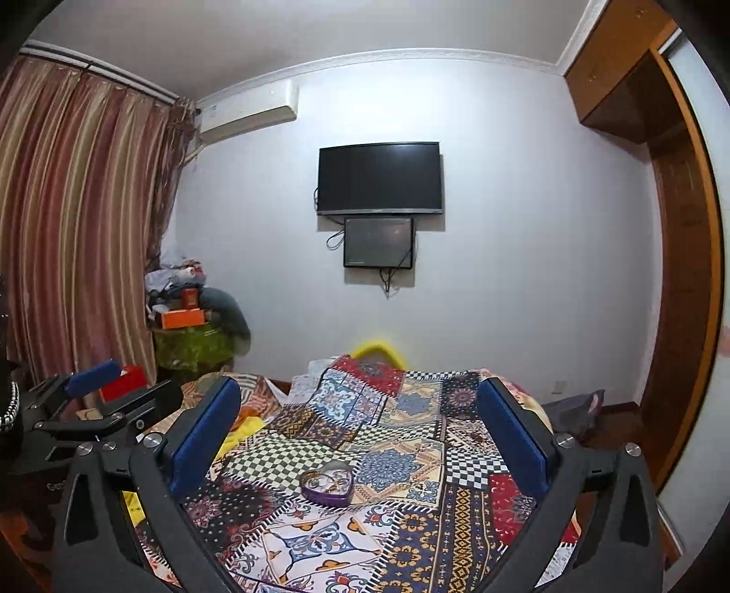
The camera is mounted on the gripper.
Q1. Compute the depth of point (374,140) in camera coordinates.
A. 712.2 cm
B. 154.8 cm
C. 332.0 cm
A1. B

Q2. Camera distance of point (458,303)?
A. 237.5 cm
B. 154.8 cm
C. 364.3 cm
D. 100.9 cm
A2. B

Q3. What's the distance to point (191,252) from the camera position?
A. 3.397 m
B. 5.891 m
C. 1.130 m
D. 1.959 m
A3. D

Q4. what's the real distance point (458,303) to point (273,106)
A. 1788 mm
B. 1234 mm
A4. A

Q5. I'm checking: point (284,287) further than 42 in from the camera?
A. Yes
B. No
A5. A

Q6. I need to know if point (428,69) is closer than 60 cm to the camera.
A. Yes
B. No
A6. B

